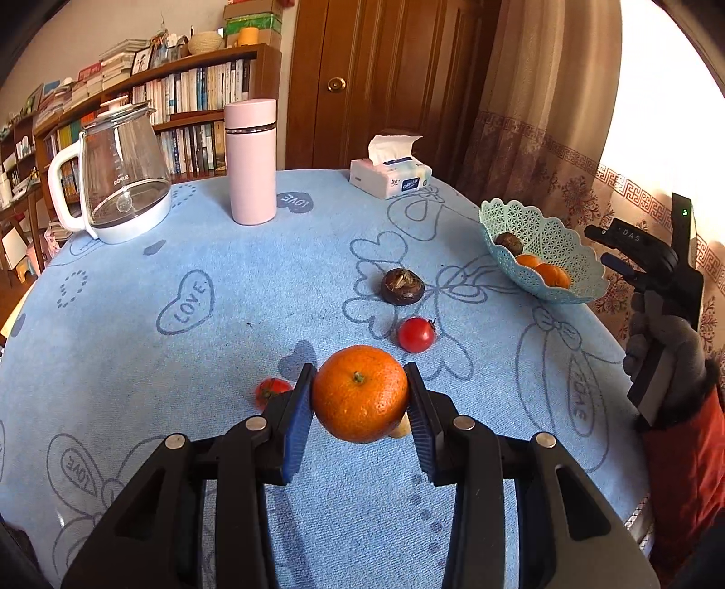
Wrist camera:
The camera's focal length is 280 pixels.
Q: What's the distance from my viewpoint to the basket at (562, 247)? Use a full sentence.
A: The basket at (562, 247) is at a depth of 36.2cm.
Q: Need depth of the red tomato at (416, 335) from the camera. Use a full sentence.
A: By my estimate, the red tomato at (416, 335) is 21.6cm from the camera.
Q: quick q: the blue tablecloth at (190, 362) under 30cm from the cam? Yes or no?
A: Yes.
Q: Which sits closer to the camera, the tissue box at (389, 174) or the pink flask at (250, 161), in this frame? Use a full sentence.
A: In this photo, of the tissue box at (389, 174) and the pink flask at (250, 161), the one closer to the camera is the pink flask.
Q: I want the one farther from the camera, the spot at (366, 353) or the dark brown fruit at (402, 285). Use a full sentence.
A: Of the spot at (366, 353) and the dark brown fruit at (402, 285), the more distant from the viewpoint is the dark brown fruit at (402, 285).
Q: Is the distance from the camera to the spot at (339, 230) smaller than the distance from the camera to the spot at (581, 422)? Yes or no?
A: No.
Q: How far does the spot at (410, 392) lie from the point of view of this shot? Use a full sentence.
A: The spot at (410, 392) has a depth from the camera of 10.1cm.
